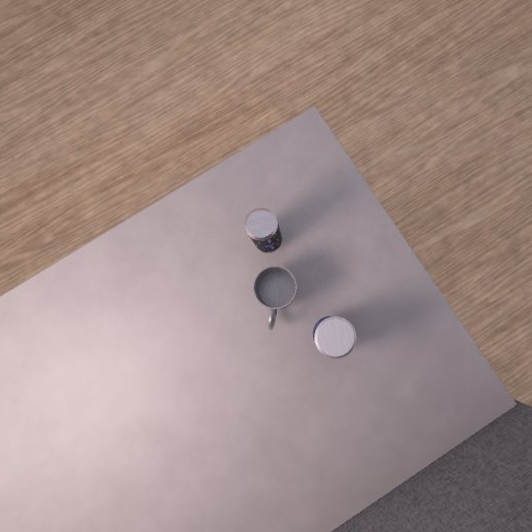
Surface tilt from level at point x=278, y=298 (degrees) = 0
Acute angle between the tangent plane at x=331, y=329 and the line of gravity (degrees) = 90
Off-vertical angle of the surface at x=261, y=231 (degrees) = 89
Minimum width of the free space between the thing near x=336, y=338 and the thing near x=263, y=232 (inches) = 6
